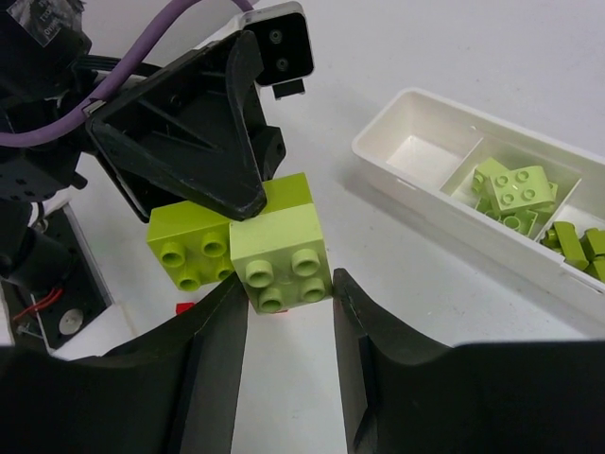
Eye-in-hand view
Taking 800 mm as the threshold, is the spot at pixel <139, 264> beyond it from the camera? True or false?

False

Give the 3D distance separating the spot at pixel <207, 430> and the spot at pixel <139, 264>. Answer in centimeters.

Roughly 39.3 cm

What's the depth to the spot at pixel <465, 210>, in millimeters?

Roughly 291 mm

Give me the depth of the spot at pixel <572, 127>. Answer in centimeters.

Roughly 37.0 cm

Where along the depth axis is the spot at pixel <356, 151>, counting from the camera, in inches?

Roughly 13.8 in

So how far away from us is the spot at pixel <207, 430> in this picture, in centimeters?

Roughly 8.2 cm

